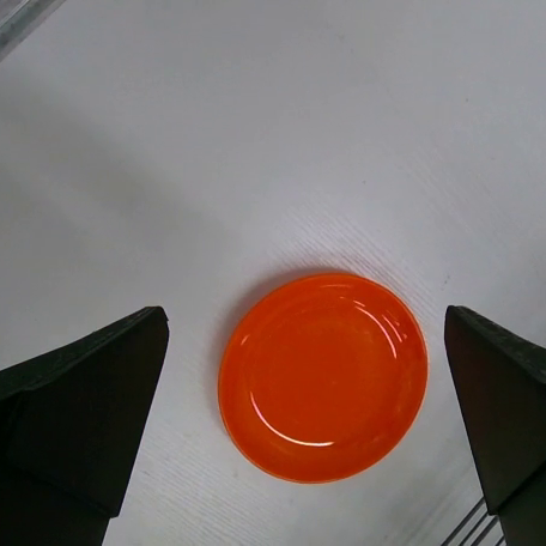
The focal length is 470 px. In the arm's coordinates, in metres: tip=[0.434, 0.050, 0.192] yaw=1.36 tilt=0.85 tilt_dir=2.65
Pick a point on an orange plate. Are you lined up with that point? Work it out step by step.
Orange plate: pixel (323, 371)
Spot straight below the gripper: (235, 270)
Error right in the picture ≈ 0.061 m
Error up in the picture ≈ -0.075 m
Picture right, in the arm's axes = (cos(yaw), sin(yaw)) = (cos(1.36), sin(1.36)) = (0.209, 0.978)
Picture up, in the arm's axes = (-sin(yaw), cos(yaw)) = (-0.978, 0.209)
Move = error right · picture right + error up · picture up = 0.061 · (0.209, 0.978) + (-0.075) · (-0.978, 0.209) = (0.086, 0.044) m
Target = tip + move = (0.434, 0.050) + (0.086, 0.044) = (0.520, 0.094) m
Distance to move = √(0.086² + 0.044²) = 0.097 m
Lined up (within 0.02 m)? 0.097 ≥ 0.02, so no
